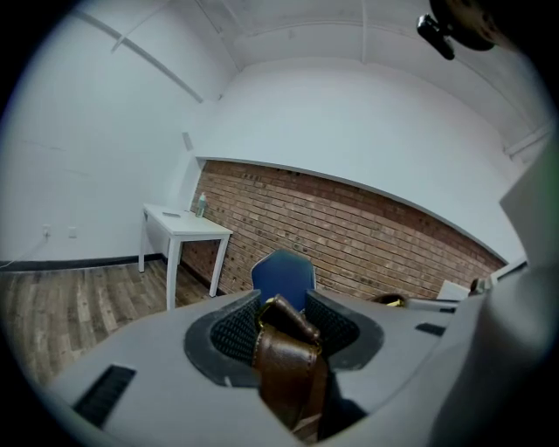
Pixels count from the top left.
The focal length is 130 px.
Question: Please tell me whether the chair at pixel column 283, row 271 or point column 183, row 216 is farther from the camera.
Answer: Point column 183, row 216 is further away.

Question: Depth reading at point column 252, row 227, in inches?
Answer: Roughly 45.8 inches.

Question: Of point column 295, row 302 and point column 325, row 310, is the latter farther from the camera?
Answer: No.

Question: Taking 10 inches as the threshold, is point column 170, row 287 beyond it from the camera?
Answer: Yes.

